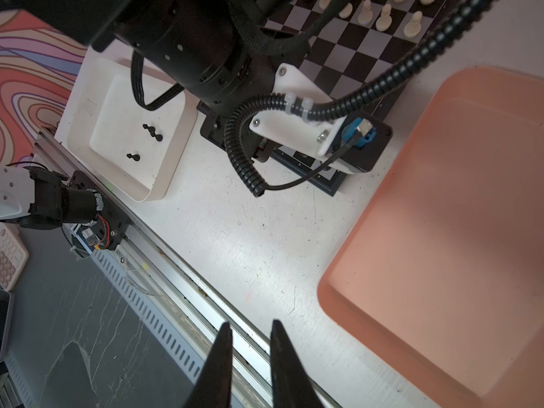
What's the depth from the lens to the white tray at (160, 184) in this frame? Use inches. roughly 14.3 in
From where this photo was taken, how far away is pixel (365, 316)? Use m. roughly 0.278 m
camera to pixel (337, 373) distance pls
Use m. roughly 0.285 m
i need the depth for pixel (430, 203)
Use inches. roughly 10.6 in
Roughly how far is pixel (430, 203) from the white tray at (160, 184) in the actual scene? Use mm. roughly 372 mm
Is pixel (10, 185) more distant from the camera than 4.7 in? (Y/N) Y
